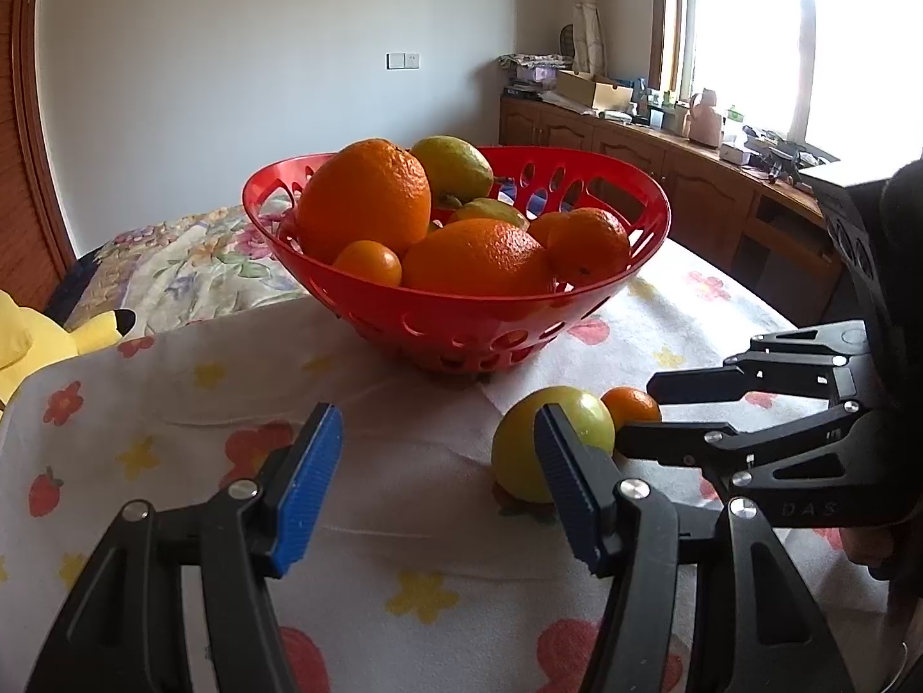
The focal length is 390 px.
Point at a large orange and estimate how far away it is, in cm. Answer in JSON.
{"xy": [370, 193], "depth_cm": 19.6}
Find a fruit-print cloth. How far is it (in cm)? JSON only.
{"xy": [434, 595], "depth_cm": 12.3}
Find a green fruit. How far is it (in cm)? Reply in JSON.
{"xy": [459, 173], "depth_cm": 27.1}
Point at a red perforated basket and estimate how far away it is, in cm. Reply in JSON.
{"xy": [459, 334], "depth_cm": 16.0}
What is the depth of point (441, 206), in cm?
27.9
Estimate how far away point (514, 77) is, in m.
1.876
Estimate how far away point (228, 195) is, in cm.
171.8
